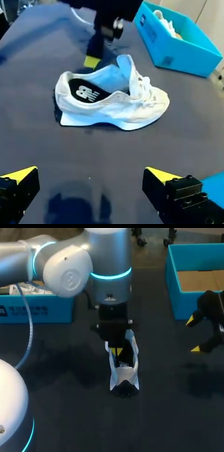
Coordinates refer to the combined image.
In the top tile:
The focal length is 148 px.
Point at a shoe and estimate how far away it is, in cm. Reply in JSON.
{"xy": [110, 101], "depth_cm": 27.5}
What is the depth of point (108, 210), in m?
0.264
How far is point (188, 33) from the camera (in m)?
0.574
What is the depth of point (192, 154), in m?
0.337
